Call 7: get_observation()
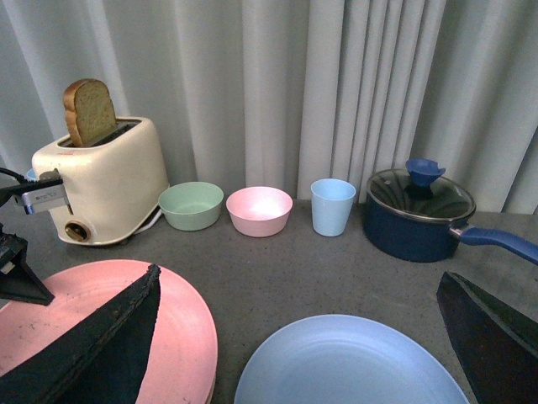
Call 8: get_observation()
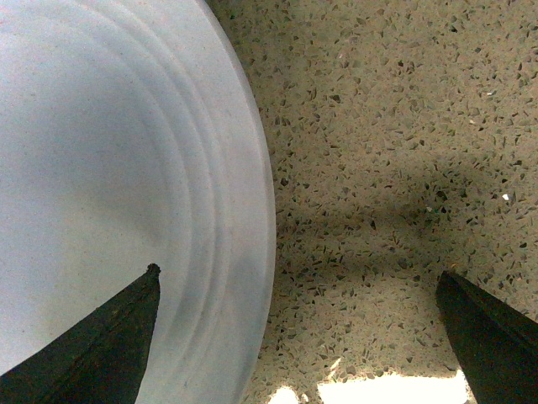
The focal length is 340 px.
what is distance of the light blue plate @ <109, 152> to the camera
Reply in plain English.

Maybe 11.3 cm.

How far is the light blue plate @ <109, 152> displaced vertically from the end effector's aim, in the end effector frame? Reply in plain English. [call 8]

Nudge it 2.9 cm up.

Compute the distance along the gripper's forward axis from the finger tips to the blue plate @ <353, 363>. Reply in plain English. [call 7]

15.6 cm or so.

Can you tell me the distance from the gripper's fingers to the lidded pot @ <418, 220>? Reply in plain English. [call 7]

43.2 cm away.

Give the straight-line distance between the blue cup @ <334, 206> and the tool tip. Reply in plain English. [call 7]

44.7 cm from the fingertips.

